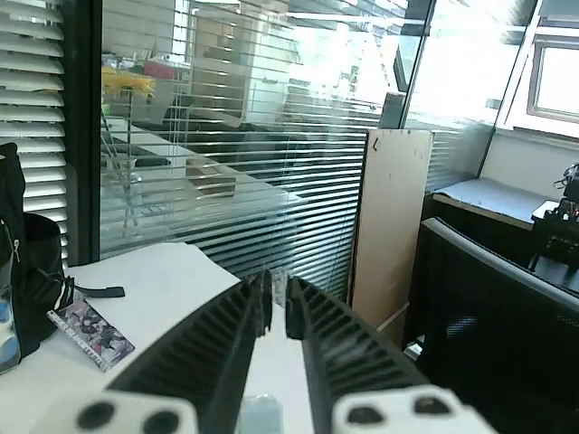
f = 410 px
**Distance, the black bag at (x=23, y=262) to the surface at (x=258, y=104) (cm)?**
53.5

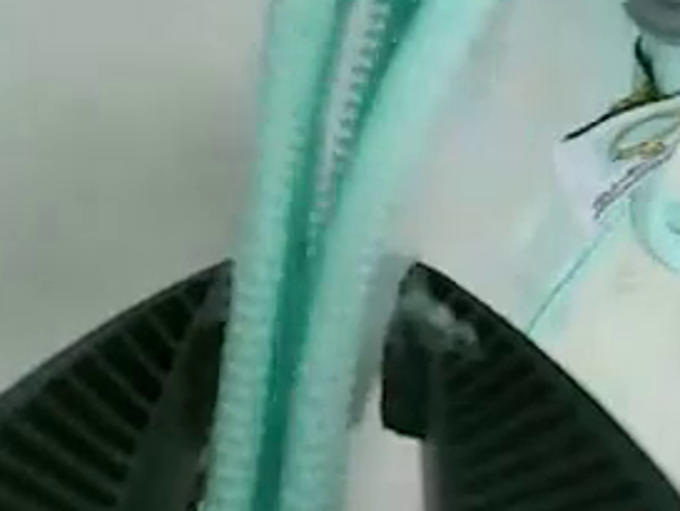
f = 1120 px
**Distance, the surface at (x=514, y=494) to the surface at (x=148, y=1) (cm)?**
24.0

